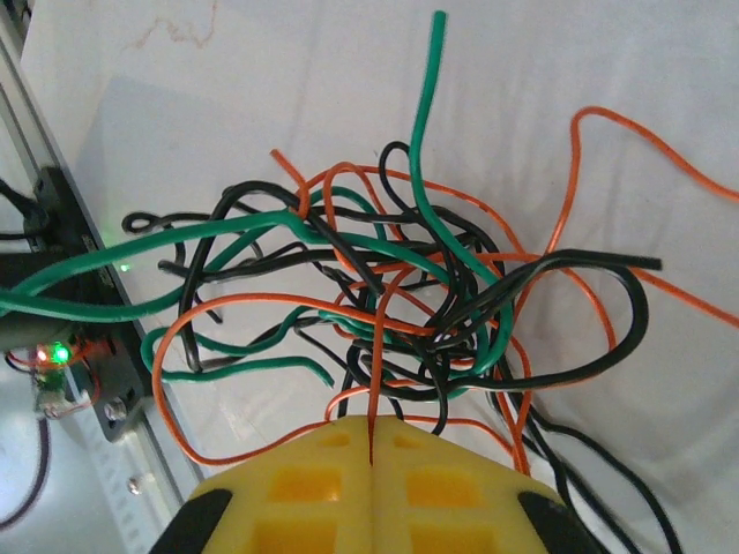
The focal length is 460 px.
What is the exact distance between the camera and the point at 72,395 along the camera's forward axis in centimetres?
31.4

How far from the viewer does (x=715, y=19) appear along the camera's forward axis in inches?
4.16

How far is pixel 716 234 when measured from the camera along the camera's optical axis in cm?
10.8

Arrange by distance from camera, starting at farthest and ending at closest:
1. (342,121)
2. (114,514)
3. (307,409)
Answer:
(114,514)
(307,409)
(342,121)

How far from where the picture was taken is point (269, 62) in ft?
0.64

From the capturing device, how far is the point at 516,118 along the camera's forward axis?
5.28 inches

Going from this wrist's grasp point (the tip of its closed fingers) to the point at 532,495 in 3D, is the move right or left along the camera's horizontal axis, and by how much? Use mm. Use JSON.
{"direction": "right", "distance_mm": 22}

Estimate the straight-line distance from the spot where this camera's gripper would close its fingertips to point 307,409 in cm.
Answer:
10.6

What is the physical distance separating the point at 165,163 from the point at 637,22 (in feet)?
0.73

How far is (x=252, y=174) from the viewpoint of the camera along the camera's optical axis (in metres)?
0.20

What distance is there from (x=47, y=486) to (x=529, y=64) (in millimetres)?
476

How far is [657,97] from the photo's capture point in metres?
0.11

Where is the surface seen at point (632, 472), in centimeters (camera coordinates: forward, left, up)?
(12.0, -7.1, -5.2)

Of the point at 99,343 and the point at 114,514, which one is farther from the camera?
the point at 114,514

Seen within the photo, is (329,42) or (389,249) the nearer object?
(389,249)

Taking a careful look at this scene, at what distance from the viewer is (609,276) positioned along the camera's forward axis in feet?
0.40

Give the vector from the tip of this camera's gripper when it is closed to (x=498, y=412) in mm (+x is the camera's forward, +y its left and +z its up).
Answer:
(47, -39, -9)

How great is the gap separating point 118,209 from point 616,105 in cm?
27.5

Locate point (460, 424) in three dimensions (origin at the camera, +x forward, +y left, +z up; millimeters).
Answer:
(151, -31, -49)

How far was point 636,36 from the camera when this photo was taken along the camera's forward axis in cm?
11.5

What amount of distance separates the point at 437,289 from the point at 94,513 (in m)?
0.34

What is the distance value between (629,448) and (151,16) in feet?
0.97

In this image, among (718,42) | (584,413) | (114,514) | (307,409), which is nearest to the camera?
(718,42)

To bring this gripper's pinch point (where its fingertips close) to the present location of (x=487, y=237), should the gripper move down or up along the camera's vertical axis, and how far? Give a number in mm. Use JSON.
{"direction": "up", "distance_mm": 45}

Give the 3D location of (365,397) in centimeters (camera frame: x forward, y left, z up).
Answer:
(17.1, 0.1, -4.5)

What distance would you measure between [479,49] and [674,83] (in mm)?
55

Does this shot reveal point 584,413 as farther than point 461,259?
Yes
